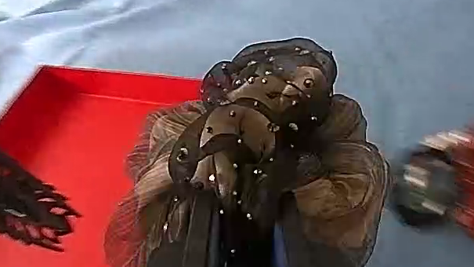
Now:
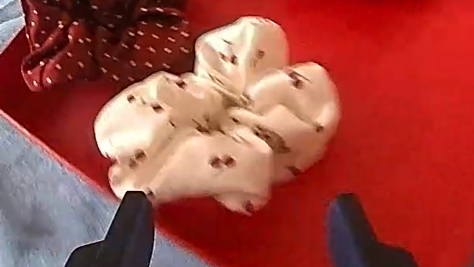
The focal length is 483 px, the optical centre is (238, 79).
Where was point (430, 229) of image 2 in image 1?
out of view
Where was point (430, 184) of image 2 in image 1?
out of view
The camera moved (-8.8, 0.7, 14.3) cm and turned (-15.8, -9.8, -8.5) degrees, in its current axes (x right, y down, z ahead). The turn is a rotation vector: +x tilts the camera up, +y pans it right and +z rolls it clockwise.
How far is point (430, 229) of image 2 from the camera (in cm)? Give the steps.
In image 1: out of view, so can't triangulate
Depth ≈ 16.7 cm
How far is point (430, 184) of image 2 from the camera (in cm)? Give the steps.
In image 1: out of view, so can't triangulate
Depth ≈ 17.6 cm
